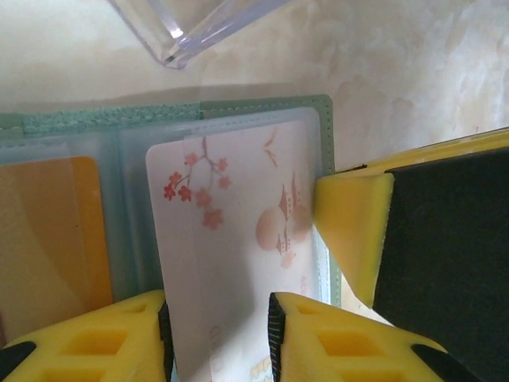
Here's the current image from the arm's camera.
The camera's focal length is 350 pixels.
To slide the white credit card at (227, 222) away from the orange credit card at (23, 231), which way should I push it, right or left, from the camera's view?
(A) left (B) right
B
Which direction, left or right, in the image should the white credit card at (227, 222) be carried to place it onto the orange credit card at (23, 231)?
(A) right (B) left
B
